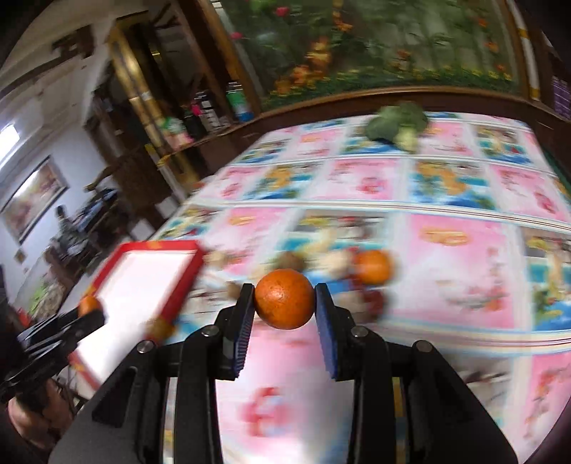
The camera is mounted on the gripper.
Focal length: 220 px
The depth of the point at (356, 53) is 843 millimeters.
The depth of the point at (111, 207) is 2871 millimeters.
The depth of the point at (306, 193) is 334 millimeters.
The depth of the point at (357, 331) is 76 millimeters.
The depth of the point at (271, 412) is 128 millimeters.
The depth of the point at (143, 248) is 369 millimeters.
